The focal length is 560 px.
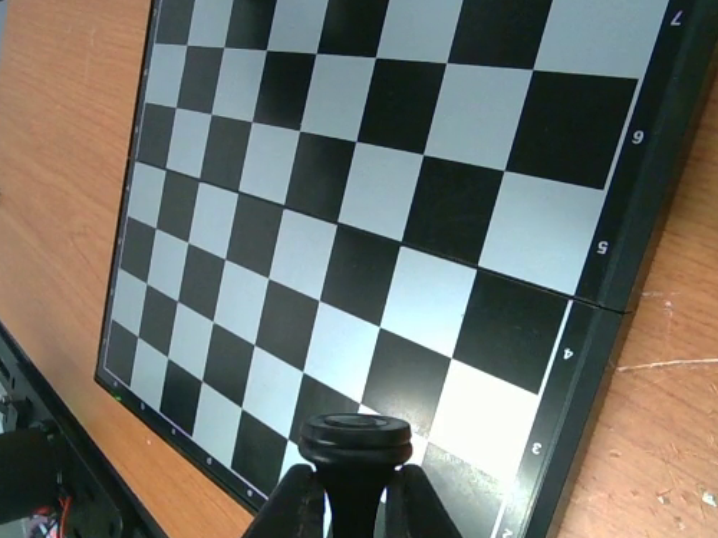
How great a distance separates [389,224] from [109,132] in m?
0.250

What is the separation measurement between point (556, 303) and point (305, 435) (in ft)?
0.357

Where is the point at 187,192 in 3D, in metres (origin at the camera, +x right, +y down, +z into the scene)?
(-0.088, -0.039, 0.289)

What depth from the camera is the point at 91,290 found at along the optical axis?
38.6cm

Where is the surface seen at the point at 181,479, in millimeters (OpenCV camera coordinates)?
(-103, 122, 317)

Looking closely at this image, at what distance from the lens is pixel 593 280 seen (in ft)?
0.541

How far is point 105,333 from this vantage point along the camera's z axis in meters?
0.341

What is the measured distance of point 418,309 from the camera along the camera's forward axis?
0.202 meters

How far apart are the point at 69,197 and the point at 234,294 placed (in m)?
0.218

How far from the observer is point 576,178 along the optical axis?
0.553 feet

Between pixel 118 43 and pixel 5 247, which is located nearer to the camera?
pixel 118 43

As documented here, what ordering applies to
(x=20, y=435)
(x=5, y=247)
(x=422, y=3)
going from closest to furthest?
(x=422, y=3)
(x=20, y=435)
(x=5, y=247)

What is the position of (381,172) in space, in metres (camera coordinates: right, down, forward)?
(0.008, -0.036, 0.213)

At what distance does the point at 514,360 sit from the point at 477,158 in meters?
0.067

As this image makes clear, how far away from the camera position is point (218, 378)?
0.888ft

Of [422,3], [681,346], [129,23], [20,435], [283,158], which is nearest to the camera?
[681,346]

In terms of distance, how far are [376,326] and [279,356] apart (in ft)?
0.182

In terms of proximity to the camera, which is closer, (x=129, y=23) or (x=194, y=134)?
(x=194, y=134)

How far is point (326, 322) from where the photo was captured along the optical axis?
0.228 metres

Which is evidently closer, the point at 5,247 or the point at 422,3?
the point at 422,3

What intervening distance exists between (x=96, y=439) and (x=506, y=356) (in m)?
0.317

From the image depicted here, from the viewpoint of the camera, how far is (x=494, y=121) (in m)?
0.185

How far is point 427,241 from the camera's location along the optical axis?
0.656ft
